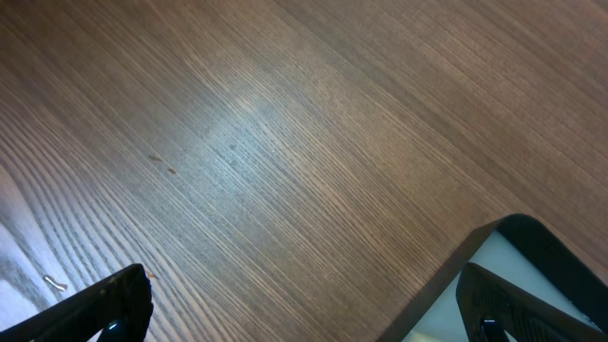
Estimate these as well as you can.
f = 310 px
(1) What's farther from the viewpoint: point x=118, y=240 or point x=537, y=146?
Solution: point x=537, y=146
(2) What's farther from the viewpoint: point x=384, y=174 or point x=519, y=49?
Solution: point x=519, y=49
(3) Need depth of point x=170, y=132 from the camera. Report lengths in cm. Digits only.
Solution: 27
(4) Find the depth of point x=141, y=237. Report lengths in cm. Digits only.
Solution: 25
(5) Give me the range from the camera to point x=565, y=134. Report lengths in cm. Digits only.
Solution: 30
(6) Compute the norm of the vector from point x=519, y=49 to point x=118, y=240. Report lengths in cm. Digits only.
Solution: 42
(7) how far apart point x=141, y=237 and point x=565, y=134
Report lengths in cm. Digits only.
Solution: 40
